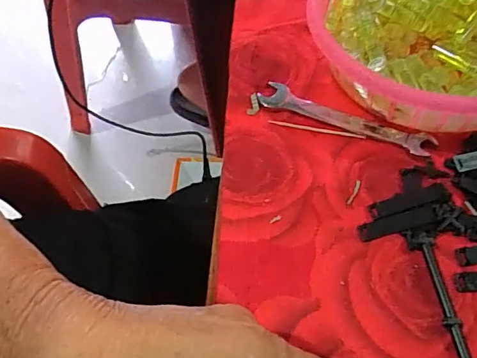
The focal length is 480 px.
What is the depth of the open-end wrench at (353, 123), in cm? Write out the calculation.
Opposite edges: (251, 95), (437, 141)
Physical size across the view ≈ 12.6 cm
Size in the image = √((437 − 251)² + (141 − 95)²) = 192 px
Distance = focal length × physical size / size in the image = 480 × 12.6 / 192 = 31.5 cm
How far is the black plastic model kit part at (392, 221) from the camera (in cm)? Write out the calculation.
Opposite edges: (358, 234), (435, 213)
Physical size across the view ≈ 4.6 cm
Size in the image = √((435 − 358)² + (234 − 213)²) = 80 px
Distance = focal length × physical size / size in the image = 480 × 4.6 / 80 = 27.6 cm
